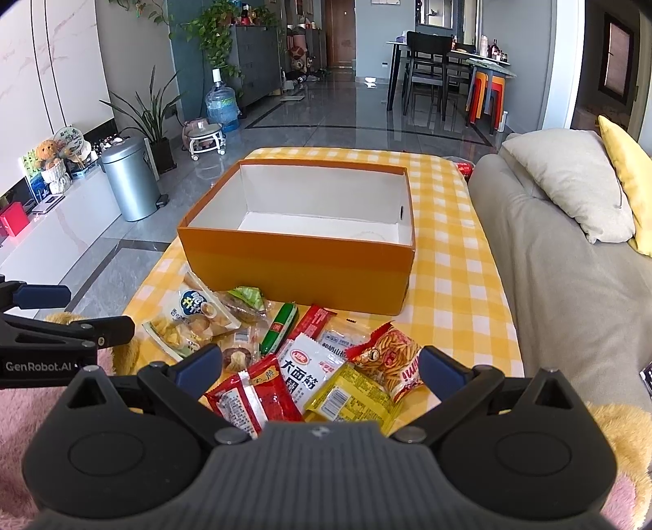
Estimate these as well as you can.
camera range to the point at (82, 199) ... 1.13 meters
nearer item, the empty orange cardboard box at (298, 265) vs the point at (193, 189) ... The empty orange cardboard box at (298, 265)
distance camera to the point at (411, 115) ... 2.52 meters
